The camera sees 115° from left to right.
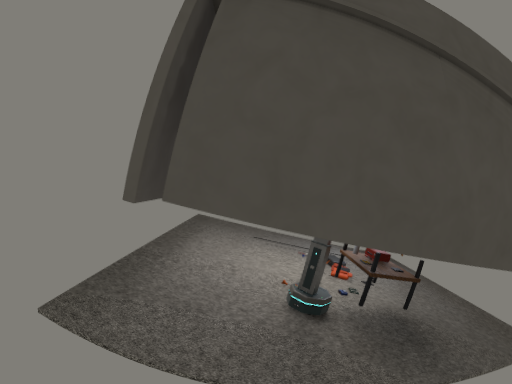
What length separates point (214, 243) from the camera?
5.326 meters

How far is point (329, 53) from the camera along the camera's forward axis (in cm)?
160.6

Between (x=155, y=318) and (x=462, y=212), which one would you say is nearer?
(x=462, y=212)

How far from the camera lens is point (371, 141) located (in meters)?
1.633

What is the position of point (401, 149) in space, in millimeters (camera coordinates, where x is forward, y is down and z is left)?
(1637, -311, -1064)

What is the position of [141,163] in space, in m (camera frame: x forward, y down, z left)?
(1.527, -0.184, 0.740)

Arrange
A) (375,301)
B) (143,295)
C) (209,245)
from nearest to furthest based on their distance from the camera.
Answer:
1. (143,295)
2. (375,301)
3. (209,245)

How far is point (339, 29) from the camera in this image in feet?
5.243

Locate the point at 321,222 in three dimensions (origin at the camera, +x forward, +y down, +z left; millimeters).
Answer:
(1652, 203, -436)

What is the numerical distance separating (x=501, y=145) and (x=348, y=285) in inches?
140.77

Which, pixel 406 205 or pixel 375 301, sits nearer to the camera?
pixel 406 205

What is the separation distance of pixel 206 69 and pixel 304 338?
264.5cm

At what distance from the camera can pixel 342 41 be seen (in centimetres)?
160.2

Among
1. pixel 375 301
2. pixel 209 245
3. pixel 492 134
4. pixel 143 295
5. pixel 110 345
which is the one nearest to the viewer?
pixel 110 345

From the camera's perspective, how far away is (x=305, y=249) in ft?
22.326

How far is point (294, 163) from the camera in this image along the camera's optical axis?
5.364 feet

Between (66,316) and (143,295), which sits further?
(143,295)

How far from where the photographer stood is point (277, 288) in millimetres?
3636

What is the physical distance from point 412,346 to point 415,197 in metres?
2.062

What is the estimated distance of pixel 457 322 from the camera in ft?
9.692

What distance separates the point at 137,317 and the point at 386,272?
109.73 inches

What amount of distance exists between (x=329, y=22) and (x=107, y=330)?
9.971ft

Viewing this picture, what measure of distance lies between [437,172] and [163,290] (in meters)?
3.014
